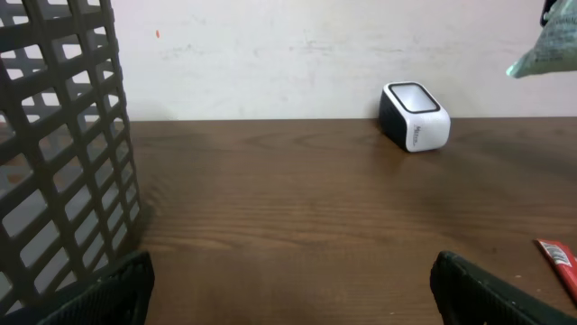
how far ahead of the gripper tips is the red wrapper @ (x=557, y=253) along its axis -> 17.0 cm
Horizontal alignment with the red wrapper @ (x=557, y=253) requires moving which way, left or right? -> Right
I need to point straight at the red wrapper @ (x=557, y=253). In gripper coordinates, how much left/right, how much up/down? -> Right: 29.0 cm; down: 15.4 cm
